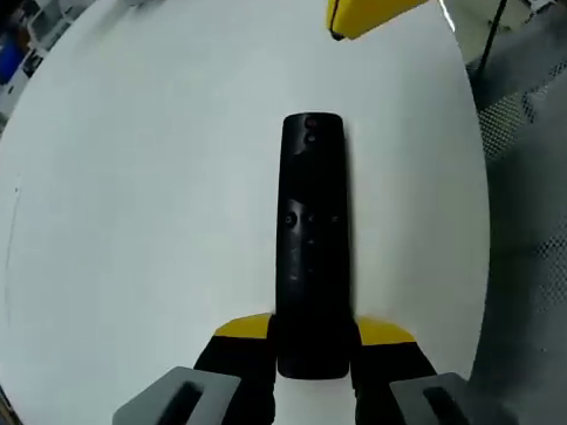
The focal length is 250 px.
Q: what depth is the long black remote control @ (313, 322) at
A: About 10.6 cm from the camera.
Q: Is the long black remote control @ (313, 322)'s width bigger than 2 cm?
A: Yes
